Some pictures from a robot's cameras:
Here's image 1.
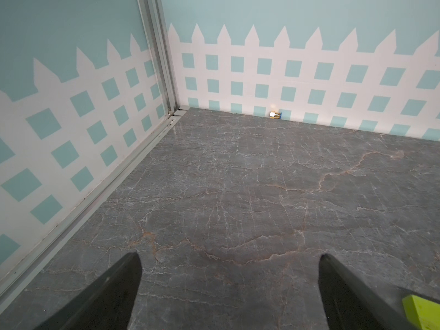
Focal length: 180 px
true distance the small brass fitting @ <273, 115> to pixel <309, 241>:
29.7 centimeters.
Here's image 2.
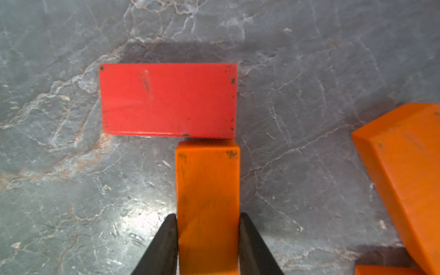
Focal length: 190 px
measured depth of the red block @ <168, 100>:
8.2 centimeters.
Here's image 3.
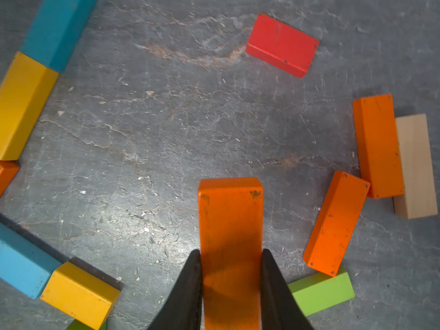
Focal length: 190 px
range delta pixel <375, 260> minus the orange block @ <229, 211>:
10.1 centimeters.
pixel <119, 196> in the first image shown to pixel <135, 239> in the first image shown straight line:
7.4 centimeters.
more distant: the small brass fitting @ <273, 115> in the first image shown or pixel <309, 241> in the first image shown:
The small brass fitting @ <273, 115> in the first image shown.
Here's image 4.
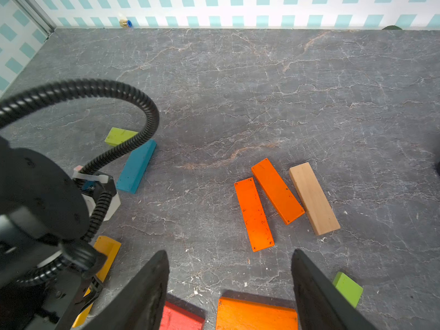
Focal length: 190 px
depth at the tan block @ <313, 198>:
24.6 centimeters.
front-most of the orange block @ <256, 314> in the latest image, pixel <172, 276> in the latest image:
The orange block @ <256, 314> in the latest image.
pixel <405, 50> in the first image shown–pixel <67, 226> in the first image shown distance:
61.9 centimeters.
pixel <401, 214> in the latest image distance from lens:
23.2 centimeters.
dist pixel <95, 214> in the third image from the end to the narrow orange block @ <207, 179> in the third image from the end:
7.8 centimeters.
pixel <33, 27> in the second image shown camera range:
9.0 centimeters.
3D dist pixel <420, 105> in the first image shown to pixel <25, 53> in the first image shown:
63.4 centimeters.
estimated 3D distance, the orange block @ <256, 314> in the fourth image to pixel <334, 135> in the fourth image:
26.1 centimeters.
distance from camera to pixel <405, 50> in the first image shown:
30.2 centimeters.
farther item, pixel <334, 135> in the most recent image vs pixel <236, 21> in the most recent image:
Pixel <236, 21> in the most recent image.
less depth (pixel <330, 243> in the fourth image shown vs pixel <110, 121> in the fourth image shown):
Pixel <330, 243> in the fourth image shown.
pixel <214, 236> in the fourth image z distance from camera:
26.5 centimeters.
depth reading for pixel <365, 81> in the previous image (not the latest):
17.6 centimeters.
